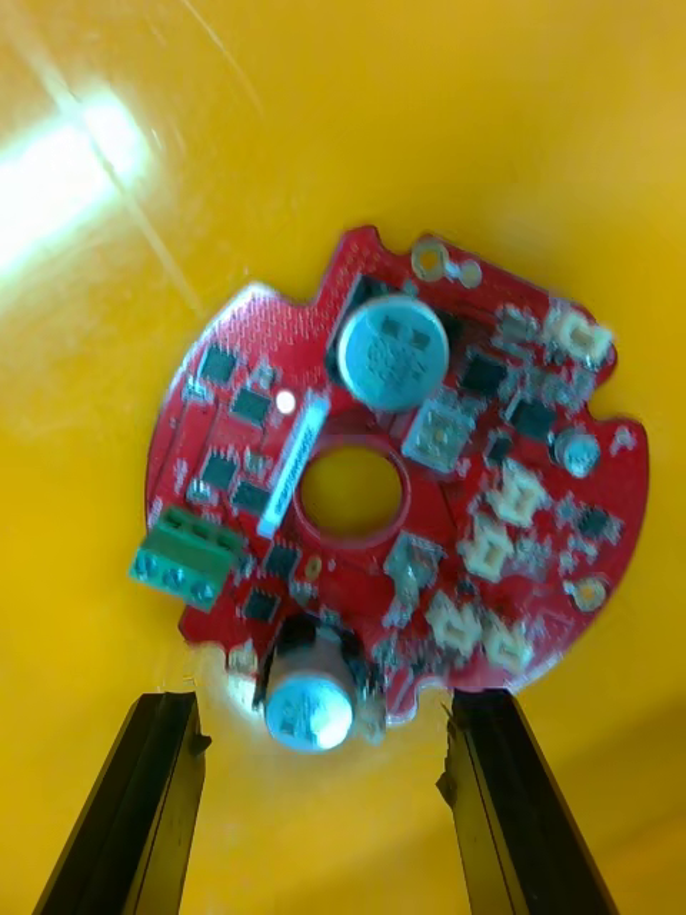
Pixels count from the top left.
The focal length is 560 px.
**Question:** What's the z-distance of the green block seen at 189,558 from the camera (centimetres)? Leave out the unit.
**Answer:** 9.4

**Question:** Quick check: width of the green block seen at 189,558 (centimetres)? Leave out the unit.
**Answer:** 1.5

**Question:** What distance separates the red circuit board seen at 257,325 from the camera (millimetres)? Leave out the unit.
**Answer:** 95

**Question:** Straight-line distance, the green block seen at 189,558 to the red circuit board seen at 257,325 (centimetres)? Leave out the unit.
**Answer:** 4.1

